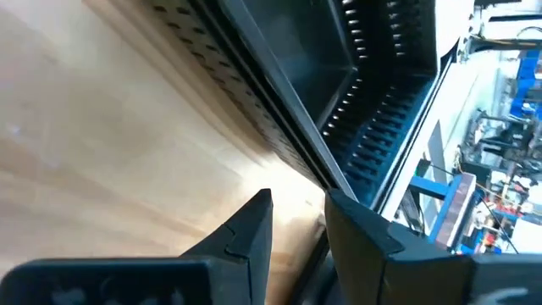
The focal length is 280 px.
Euclidean distance to the black basket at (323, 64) from fingertips ... 12.3 centimetres.
